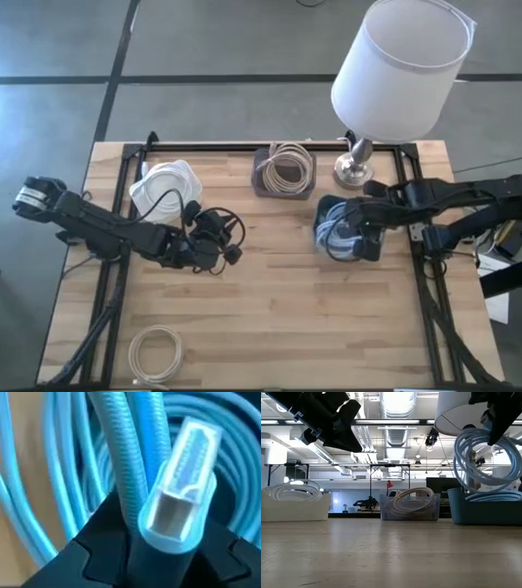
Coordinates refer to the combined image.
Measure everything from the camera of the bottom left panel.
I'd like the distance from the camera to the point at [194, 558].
I'd say 78 mm.
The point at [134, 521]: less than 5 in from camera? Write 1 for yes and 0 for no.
1
